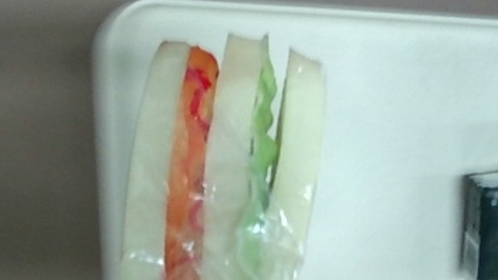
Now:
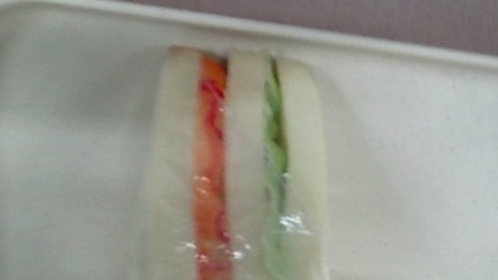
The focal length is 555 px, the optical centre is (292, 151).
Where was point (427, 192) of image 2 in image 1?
[382, 95]
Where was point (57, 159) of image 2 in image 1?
hidden
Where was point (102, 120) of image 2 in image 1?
hidden
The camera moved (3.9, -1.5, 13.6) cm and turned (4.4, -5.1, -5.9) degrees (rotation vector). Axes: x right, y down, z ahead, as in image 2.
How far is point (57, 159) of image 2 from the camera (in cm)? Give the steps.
In image 1: hidden, so can't triangulate
Estimated depth ≈ 19.5 cm
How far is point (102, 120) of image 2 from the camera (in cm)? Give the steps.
In image 1: hidden, so can't triangulate
Estimated depth ≈ 19.1 cm
